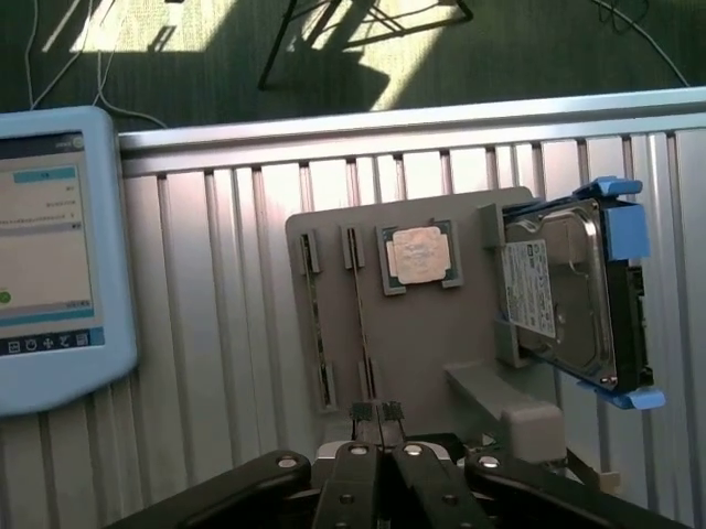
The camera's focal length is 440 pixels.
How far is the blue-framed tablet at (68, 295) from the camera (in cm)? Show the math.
Actual span ≈ 22.2 cm
Opposite edges: (68, 108), (68, 401)
Apparent span = 401 − 108 = 293 px
Depth = focal length × actual span / apparent span = 440 × 22.2 / 293 = 33.3 cm
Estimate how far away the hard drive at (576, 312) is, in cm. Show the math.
Actual span ≈ 10.3 cm
Opposite edges: (569, 200), (581, 379)
Apparent span = √((581 − 569)² + (379 − 200)²) = 179 px
Depth = focal length × actual span / apparent span = 440 × 10.3 / 179 = 25.3 cm
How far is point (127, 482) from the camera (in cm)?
36.4
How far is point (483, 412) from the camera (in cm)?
27.3
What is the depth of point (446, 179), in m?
0.369
